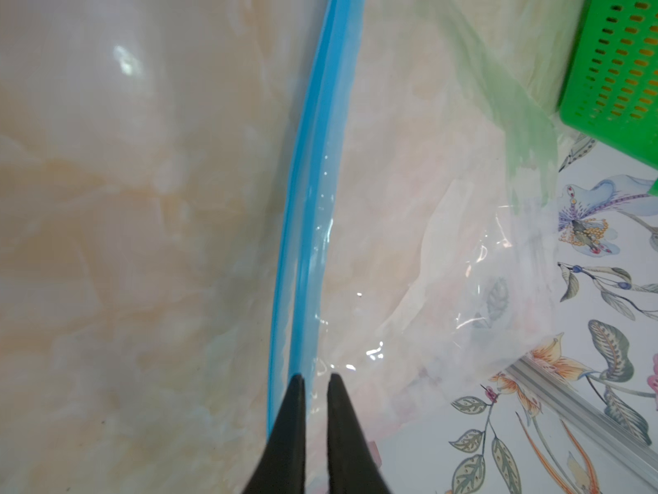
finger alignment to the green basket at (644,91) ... Right by 220 millimeters, then up by 86 millimeters
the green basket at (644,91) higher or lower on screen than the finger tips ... Higher
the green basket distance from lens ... 188 millimeters
